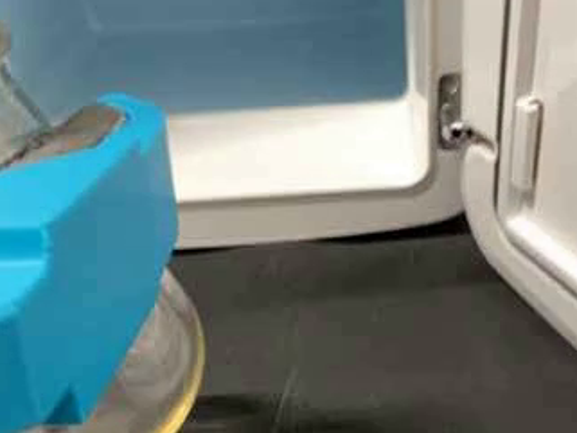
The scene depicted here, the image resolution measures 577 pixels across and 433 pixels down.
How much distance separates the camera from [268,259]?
353 millimetres

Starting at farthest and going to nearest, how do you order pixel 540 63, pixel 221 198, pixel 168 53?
pixel 168 53
pixel 221 198
pixel 540 63

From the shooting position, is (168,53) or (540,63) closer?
(540,63)

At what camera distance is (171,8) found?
0.521 m

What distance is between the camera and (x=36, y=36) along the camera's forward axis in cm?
46.1

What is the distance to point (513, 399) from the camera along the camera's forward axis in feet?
0.877

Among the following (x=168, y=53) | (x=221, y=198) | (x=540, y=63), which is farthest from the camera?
(x=168, y=53)

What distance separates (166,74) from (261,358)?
0.226 metres

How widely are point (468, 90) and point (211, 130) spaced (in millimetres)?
151

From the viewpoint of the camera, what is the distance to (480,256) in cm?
33.7

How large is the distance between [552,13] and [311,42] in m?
0.250

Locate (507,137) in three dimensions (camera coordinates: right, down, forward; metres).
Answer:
(0.080, -0.029, 0.283)

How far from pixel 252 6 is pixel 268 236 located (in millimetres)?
217

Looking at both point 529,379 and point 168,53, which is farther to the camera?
point 168,53

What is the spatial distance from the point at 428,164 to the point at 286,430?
13.4 centimetres

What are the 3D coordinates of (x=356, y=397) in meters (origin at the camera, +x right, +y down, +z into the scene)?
(0.025, 0.066, 0.278)

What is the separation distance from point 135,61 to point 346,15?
0.445 feet

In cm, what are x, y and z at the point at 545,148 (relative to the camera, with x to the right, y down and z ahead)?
(9.1, -2.4, 27.4)

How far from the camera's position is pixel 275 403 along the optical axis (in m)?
0.281

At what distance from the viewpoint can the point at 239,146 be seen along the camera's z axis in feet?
1.285

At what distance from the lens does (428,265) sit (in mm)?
336

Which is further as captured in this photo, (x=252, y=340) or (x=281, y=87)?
(x=281, y=87)

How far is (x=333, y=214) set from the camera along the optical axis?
352 mm
